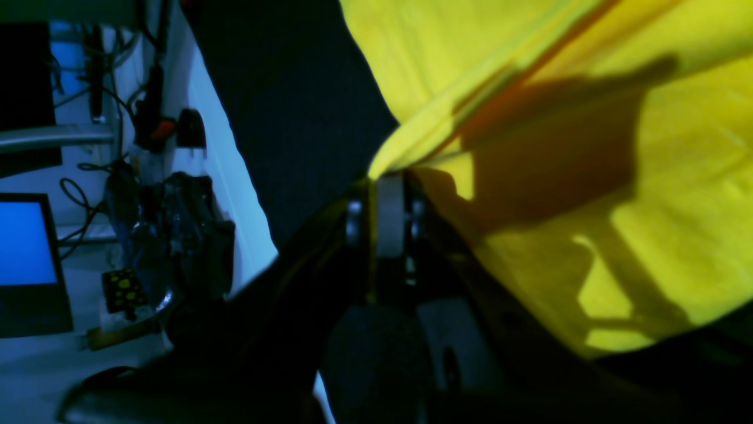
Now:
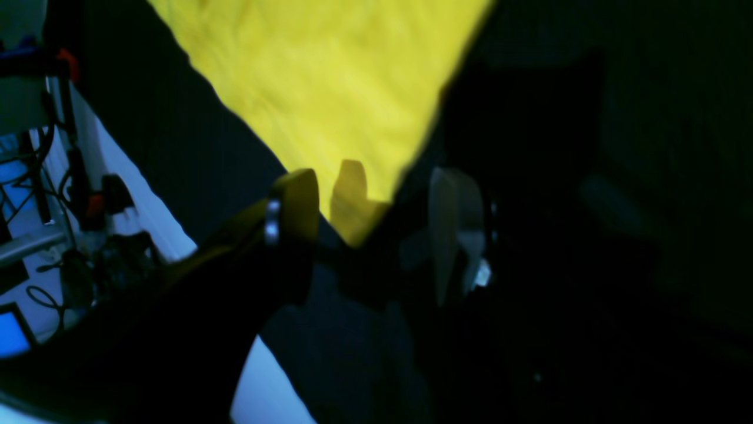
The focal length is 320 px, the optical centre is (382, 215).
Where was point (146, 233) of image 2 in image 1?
[208, 178]
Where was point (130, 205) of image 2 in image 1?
[202, 146]
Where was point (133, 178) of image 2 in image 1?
[216, 124]
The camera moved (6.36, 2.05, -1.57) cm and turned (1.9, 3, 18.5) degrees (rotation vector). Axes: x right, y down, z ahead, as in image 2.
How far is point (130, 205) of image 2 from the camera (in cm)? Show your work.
Same point in image 1: (202, 146)
Lens distortion: small
With the camera's turn undone = (202, 146) rotated by (-1.9, -3, -18.5) degrees = (169, 220)
Shift in x = 169 - 130 = 39 px
Pixels from centre = 169 - 382 = -213 px
Depth = (focal length * move right - pixels from centre * move ahead) / shift = (320 * 6.36 - (-213) * (-1.57)) / 39 = (2035.2 - 334.41) / 39 = 1700.79 / 39 = 43.6 cm
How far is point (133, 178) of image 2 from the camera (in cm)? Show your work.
Same point in image 1: (216, 124)
Lens distortion: small
With the camera's turn undone = (216, 124) rotated by (-1.9, -3, -18.5) degrees = (176, 194)
Shift in x = 176 - 133 = 43 px
Pixels from centre = 176 - 382 = -206 px
Depth = (focal length * move right - pixels from centre * move ahead) / shift = (320 * 6.36 - (-206) * (-1.57)) / 43 = (2035.2 - 323.42) / 43 = 1711.78 / 43 = 39.8 cm
